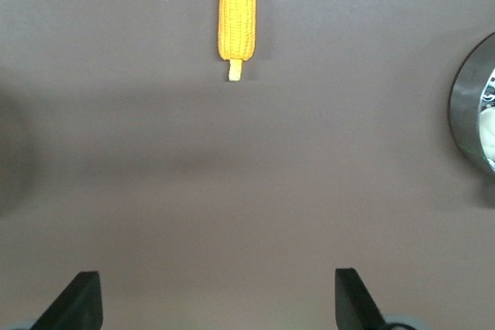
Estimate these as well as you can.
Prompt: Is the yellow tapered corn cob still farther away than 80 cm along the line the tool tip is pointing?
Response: no

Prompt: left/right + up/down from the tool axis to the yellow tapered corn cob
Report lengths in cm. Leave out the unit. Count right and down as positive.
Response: 0.4, -17.8

